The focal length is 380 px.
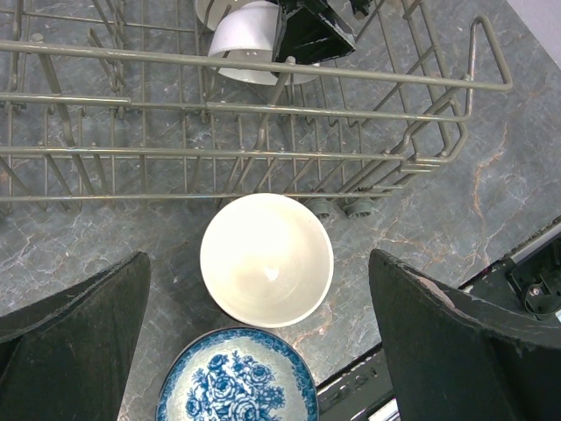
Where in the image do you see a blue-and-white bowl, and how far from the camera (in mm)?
(237,387), 316 mm

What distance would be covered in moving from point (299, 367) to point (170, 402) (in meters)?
0.099

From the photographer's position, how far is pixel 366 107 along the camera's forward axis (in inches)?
20.50

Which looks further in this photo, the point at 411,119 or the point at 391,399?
the point at 391,399

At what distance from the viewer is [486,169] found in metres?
0.545

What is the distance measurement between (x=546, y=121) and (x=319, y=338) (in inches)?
20.37

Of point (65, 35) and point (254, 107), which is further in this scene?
point (65, 35)

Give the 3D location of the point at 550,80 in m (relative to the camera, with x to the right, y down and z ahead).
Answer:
(0.454, -0.219, 0.654)

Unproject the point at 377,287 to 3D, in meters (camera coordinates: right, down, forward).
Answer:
(0.035, 0.028, 0.139)

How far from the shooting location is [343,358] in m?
0.399

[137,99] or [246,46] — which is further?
[137,99]

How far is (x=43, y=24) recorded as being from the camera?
428 mm

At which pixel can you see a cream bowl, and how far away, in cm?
(266, 259), 36.8 cm

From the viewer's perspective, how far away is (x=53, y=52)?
16.4cm

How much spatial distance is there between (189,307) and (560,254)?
1.544 ft

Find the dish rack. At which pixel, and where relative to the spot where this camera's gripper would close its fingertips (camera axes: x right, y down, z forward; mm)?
[60,49], offset (-89, -91, 15)

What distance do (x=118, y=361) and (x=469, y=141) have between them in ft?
1.848

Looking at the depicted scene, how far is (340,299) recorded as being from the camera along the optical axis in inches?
16.54

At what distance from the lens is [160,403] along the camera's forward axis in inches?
10.15

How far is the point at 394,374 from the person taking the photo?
121 millimetres
